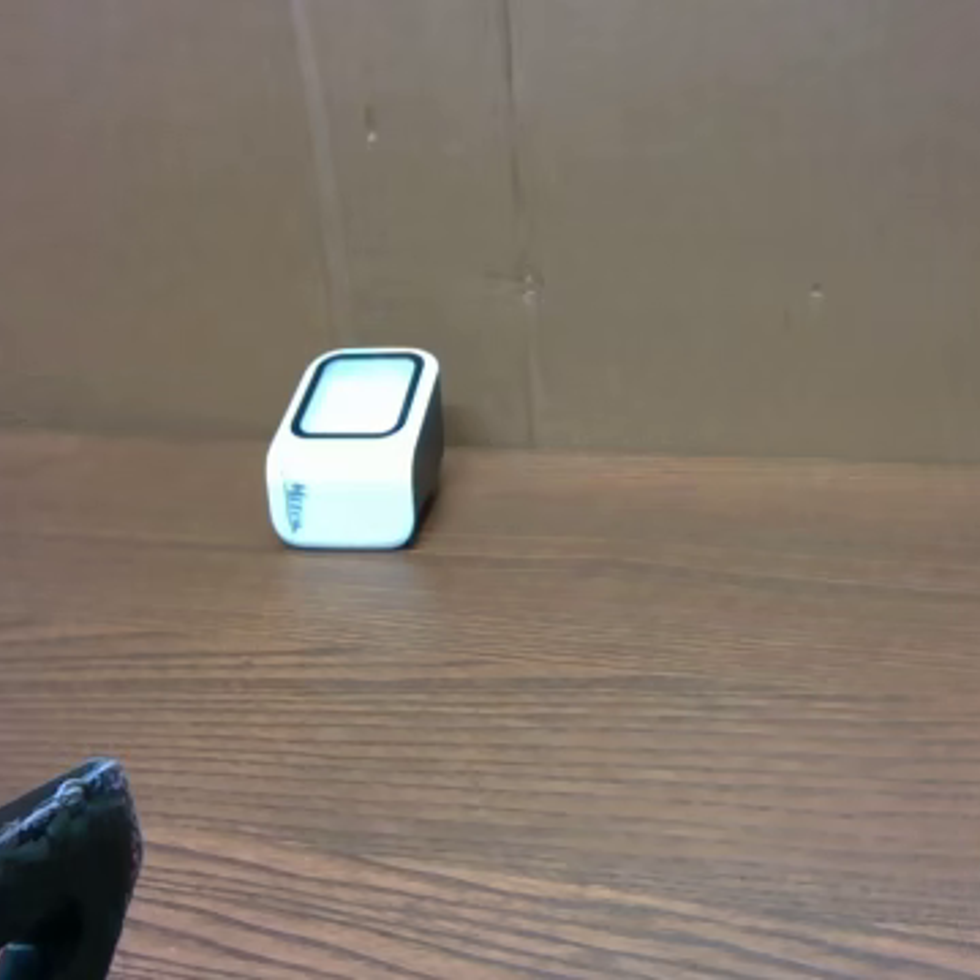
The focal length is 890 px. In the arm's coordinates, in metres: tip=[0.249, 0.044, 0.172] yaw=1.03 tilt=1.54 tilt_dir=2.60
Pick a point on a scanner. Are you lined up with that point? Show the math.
Scanner: pixel (357, 447)
Spot straight below the gripper: below the image
Offset right in the image: about -0.127 m
Offset up in the image: about 0.402 m
Image right, in the arm's axes = (cos(yaw), sin(yaw)) = (cos(1.03), sin(1.03)) = (0.515, 0.857)
Image up, in the arm's axes = (-sin(yaw), cos(yaw)) = (-0.857, 0.515)
Move = offset right * image right + offset up * image up = -0.127 * (0.515, 0.857) + 0.402 * (-0.857, 0.515) = (-0.410, 0.098) m
Goal = tip + move = (0.249, 0.044) + (-0.410, 0.098) = (-0.161, 0.142) m
Distance to move = sqrt((-0.410)^2 + 0.098^2) = 0.422 m
Lined up (within 0.02 m)? 0.422 >= 0.02, so no
